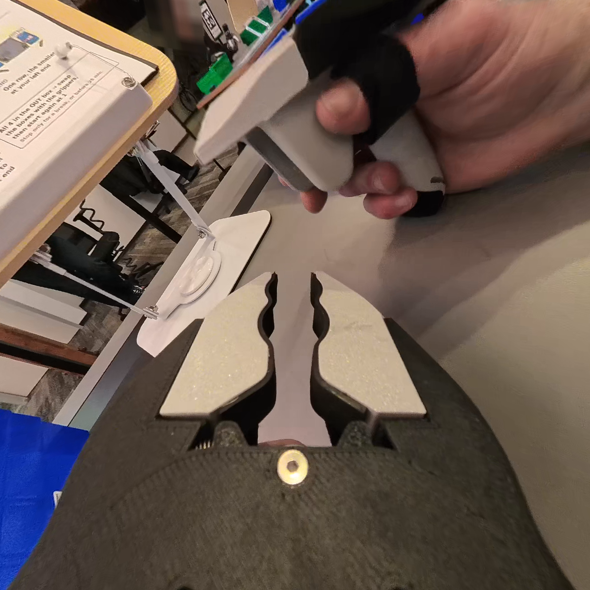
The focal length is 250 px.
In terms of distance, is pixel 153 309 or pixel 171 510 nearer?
pixel 171 510

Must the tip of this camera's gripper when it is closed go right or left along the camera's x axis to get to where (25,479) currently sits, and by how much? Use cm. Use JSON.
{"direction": "left", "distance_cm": 20.0}

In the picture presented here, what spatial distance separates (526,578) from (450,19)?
0.164 metres

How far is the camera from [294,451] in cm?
5.1

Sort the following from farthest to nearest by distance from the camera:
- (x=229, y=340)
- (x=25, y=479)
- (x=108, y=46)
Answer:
(x=108, y=46) > (x=25, y=479) > (x=229, y=340)

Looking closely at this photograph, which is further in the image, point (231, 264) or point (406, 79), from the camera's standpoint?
point (231, 264)

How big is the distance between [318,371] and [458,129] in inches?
5.87

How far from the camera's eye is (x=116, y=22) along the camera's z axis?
493.3cm

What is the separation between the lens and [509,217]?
155mm

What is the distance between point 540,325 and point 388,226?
0.394ft

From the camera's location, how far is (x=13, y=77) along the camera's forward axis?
0.226 m

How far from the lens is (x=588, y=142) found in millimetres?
150

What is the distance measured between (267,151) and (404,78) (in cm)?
7.1

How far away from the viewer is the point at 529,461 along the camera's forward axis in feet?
0.329

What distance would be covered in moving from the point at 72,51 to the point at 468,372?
0.432m

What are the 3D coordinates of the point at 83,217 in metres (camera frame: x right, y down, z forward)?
(-1.854, -0.679, 2.167)

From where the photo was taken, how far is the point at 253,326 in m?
0.089

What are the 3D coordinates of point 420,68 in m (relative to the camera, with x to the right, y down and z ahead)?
(0.052, -0.093, 0.102)

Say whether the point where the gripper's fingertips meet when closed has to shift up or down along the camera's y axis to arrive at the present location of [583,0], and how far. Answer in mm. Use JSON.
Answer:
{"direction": "up", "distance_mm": 108}

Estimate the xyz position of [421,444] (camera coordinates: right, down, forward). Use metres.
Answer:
(0.029, 0.034, 0.056)

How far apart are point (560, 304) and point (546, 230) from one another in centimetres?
4.8

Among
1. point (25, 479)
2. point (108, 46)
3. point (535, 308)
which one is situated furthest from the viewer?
point (108, 46)

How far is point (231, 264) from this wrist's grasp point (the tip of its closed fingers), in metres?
0.188

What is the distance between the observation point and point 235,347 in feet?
0.265

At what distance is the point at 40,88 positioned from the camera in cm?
22.6

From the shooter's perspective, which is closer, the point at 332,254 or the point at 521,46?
the point at 521,46

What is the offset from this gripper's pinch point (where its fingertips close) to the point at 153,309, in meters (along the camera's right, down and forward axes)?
(-0.185, 0.029, 0.181)
